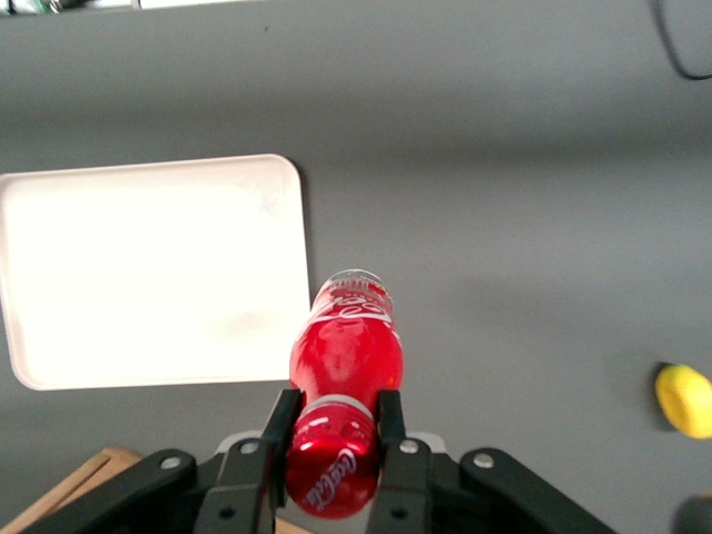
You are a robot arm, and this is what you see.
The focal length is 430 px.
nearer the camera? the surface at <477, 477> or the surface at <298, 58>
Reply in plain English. Measured from the camera, the closer of the surface at <477, 477> and the surface at <298, 58> is the surface at <477, 477>.
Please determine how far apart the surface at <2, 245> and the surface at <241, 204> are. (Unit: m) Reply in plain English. Measured in 3D, the distance from the surface at <2, 245> to the surface at <241, 204> is 0.293 m.
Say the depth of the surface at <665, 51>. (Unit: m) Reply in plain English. The camera is separated from the surface at <665, 51> by 0.464 m.
